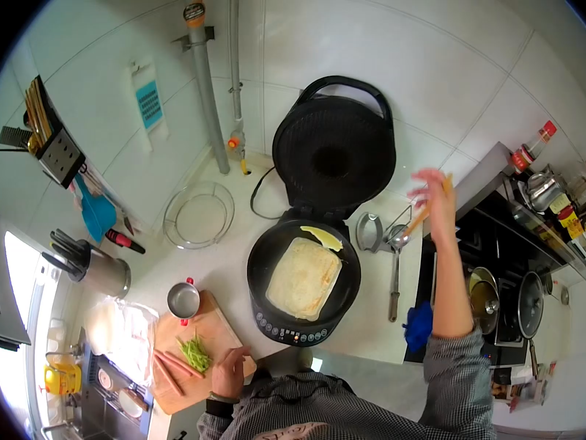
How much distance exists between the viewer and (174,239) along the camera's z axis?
28.23 inches

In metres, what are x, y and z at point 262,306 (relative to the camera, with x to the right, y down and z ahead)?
(-0.087, 0.244, 0.601)

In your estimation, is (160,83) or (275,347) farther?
(275,347)

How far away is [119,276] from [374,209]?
1.005m

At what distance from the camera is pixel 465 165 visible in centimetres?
51.8

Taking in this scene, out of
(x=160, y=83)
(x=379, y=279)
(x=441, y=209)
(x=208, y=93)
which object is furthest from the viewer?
(x=379, y=279)

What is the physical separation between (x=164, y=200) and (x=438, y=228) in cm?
79.8

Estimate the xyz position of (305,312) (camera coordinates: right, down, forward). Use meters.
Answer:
(0.033, 0.260, 0.599)

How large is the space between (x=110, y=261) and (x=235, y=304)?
0.533m

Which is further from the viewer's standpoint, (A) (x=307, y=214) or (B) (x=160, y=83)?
(A) (x=307, y=214)

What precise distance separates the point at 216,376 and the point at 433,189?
0.547m

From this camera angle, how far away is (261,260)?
661mm

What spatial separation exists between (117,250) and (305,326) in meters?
0.738

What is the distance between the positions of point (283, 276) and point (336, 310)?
18.5cm

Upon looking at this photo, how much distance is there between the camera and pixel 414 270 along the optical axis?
2.353 ft

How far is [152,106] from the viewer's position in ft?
1.529

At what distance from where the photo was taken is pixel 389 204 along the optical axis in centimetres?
81.2

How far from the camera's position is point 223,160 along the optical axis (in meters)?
0.818

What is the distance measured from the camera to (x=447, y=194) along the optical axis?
31.5cm

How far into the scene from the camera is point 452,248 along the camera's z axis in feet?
0.997

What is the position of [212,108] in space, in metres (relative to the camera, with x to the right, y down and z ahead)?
(-0.254, -0.346, 0.609)

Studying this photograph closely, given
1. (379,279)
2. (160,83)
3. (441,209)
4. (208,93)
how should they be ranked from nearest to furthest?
(441,209) → (160,83) → (208,93) → (379,279)

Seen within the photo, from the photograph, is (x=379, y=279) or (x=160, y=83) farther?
(x=379, y=279)
